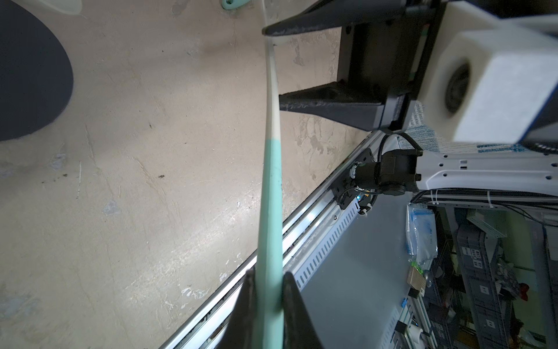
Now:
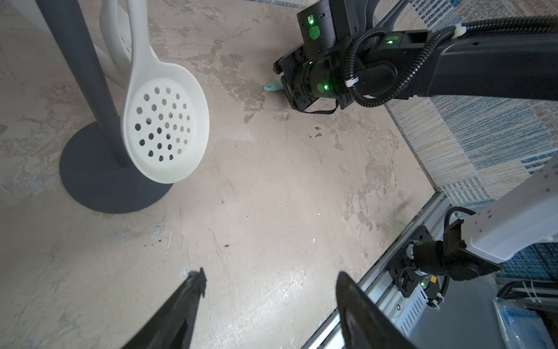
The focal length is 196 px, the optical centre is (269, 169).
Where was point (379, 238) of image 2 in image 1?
[328, 161]
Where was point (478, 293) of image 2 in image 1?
[397, 201]
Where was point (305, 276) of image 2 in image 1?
[253, 200]
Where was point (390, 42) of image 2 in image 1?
moved
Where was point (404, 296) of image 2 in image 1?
[341, 208]
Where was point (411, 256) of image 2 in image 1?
[353, 176]
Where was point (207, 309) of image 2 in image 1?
[144, 240]
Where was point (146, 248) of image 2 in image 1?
[45, 184]
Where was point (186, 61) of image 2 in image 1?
out of view
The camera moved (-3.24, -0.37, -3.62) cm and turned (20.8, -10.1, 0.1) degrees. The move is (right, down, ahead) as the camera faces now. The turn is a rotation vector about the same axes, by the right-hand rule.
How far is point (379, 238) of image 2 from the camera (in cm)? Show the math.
In image 1: (328, 161)
Lens distortion: small
Without the rotation = (328, 161) rotated by (-20.8, 10.1, -0.1) degrees = (373, 237)
Shift in x = 373 - 379 = -6 px, too small to triangulate
Depth by eye ≈ 44.4 cm
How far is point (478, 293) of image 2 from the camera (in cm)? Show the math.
In image 1: (397, 201)
Lens distortion: small, but non-square pixels can throw off triangulation
Depth by eye ≈ 52.0 cm
